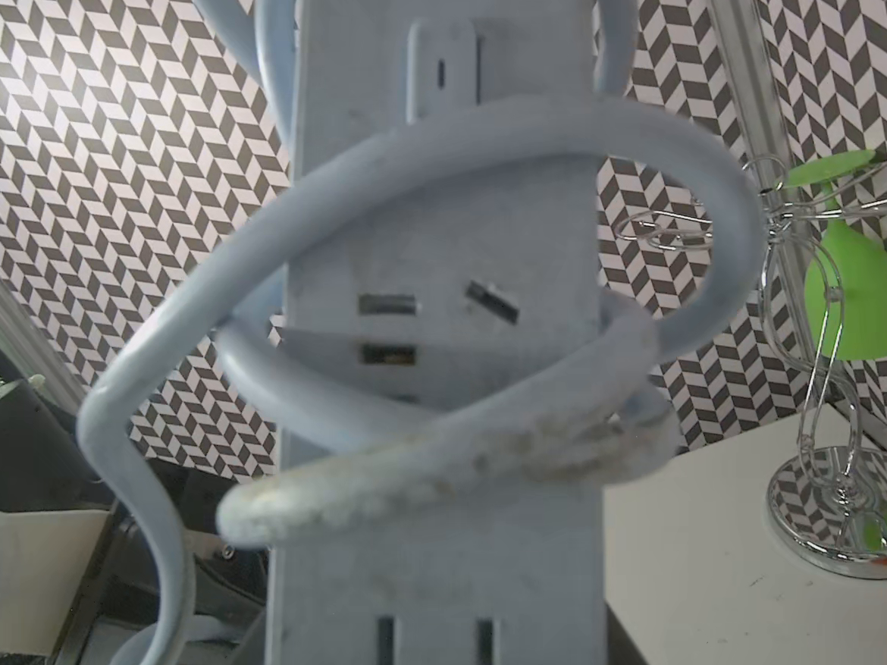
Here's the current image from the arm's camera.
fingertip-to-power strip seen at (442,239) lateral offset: Right 2 millimeters.
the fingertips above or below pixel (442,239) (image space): Below.
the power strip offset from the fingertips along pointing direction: 7 millimeters.
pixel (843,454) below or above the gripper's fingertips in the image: Above.
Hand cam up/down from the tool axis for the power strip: Up.
